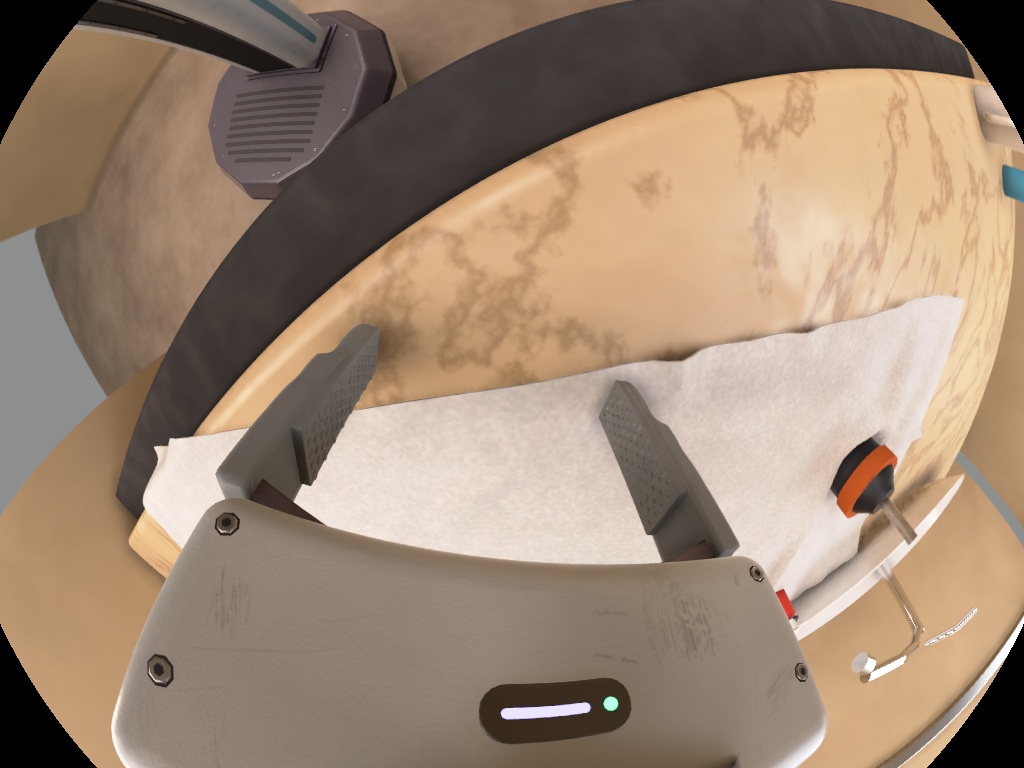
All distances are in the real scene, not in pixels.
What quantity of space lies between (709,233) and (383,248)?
5.65 inches

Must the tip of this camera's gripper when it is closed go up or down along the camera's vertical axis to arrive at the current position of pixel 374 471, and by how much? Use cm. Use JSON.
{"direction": "down", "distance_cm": 5.4}

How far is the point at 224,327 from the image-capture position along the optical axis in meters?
0.191

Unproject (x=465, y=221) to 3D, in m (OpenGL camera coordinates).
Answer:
(-0.018, 0.063, -0.121)

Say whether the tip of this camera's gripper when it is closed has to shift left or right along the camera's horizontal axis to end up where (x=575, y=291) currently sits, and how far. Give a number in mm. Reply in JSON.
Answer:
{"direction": "right", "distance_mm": 33}

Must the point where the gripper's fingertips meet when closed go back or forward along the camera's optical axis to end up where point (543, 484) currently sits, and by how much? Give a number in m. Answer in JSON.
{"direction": "forward", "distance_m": 0.044}

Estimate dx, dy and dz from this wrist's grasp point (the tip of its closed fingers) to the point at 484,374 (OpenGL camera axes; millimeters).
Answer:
(-6, 1, -8)

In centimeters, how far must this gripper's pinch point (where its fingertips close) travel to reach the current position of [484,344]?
1.5

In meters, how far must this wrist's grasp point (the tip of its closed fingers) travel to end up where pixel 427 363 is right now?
0.032

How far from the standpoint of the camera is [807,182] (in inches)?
4.17

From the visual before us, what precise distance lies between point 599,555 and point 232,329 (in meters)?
0.330

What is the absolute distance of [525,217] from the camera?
121 millimetres

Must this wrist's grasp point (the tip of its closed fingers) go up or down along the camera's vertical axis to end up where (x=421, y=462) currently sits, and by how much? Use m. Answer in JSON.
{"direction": "down", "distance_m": 0.046}

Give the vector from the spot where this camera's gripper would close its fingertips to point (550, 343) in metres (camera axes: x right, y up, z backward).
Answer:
(0.023, 0.014, -0.002)

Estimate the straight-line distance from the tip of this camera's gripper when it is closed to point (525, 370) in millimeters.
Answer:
15

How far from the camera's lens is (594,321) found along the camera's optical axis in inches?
5.66

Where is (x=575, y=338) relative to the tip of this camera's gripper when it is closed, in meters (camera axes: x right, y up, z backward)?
(0.035, 0.016, -0.001)

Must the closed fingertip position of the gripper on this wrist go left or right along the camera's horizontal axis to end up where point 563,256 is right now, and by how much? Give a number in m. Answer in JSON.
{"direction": "right", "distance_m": 0.027}

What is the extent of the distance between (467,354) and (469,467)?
0.066 metres

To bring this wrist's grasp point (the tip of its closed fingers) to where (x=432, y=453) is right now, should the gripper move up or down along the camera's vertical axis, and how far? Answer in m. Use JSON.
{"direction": "down", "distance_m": 0.041}
